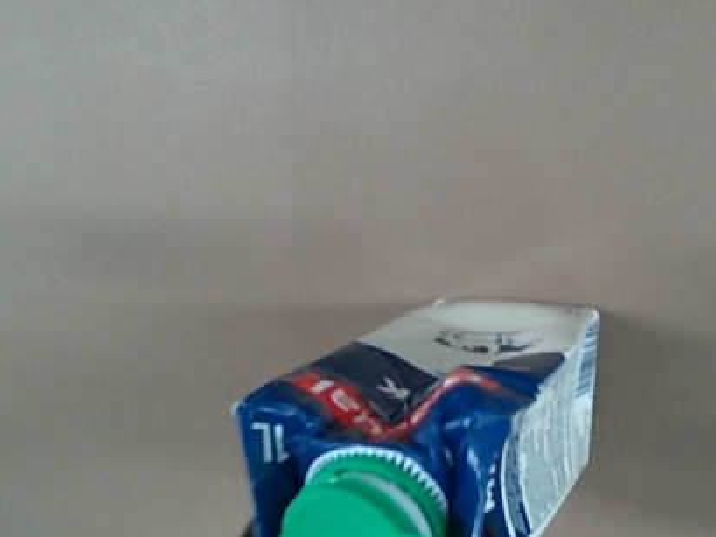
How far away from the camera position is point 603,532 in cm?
30.8

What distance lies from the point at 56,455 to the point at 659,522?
1.086ft

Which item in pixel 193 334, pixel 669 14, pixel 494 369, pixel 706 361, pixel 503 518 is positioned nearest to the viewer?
pixel 503 518

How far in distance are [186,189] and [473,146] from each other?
14.1cm

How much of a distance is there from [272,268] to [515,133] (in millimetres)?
131

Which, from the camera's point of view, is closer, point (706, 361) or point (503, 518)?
point (503, 518)

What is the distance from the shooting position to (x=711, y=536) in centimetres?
29.2

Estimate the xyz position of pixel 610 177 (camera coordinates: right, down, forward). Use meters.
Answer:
(0.105, -0.038, 0.275)

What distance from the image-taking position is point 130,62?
33.3 centimetres

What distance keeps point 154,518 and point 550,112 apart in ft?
1.005

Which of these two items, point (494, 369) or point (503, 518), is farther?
point (494, 369)

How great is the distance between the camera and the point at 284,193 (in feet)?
1.058

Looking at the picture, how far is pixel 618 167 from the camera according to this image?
273mm

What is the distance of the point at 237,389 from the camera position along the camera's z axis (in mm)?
354

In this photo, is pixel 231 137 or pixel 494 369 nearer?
pixel 494 369

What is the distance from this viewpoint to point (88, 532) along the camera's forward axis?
40.8 centimetres

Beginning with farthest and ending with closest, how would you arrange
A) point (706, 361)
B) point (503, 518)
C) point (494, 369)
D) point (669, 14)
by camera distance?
point (706, 361), point (669, 14), point (494, 369), point (503, 518)

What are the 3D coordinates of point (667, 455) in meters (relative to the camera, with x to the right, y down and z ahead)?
(0.140, 0.085, 0.291)

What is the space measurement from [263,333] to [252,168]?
81 millimetres

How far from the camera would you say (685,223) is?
269 mm

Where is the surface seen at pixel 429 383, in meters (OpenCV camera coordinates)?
(0.019, 0.030, 0.173)

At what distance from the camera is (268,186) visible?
0.324 metres

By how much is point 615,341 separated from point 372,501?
20.2 cm
